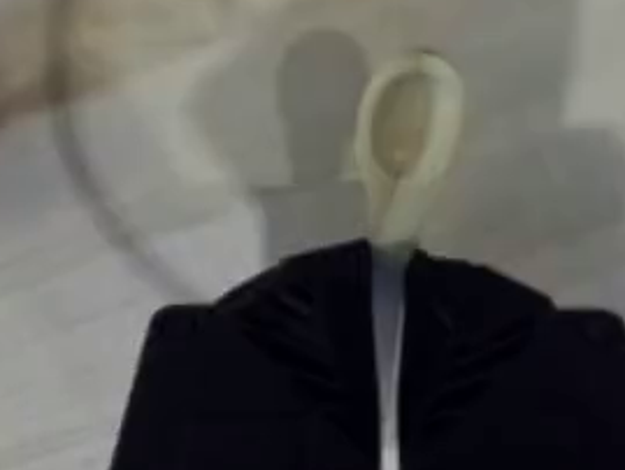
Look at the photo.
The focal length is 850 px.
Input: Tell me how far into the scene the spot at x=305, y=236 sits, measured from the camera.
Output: Around 25.6 centimeters.
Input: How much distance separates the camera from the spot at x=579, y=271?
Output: Around 25.5 centimeters.
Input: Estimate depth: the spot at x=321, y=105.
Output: Around 24.3 centimeters.
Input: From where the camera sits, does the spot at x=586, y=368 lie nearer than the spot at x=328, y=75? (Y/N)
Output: Y.
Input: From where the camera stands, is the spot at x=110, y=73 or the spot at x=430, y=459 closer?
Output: The spot at x=430, y=459.
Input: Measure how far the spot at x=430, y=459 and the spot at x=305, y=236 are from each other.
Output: Around 14.0 centimeters.
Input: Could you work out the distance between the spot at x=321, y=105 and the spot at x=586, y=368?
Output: Around 12.8 centimeters.
